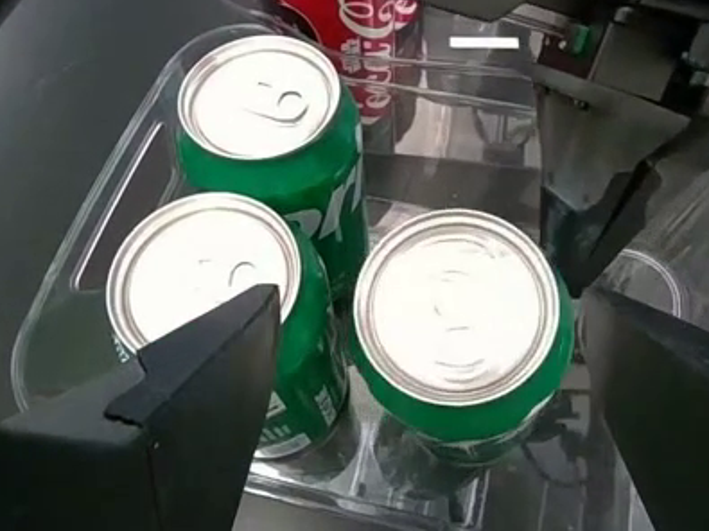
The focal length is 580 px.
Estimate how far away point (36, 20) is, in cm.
40.8
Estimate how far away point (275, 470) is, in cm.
25.3
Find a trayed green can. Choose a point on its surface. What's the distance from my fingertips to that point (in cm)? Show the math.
Where the fingertips would meet: pixel (433, 315), depth ≈ 11.0 cm
Trayed green can: pixel (463, 309), depth ≈ 15.5 cm
Forward = object depth − fingertip depth = 15.5 − 11.0 = 4.5 cm
Right of the fingertips ≈ 1.3 cm
Down from the fingertips ≈ 0.6 cm
Straight-line distance = √(forward² + right² + down²) = √(4.5² + 1.3² + 0.6²) = 4.7 cm
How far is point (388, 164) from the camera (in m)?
0.338
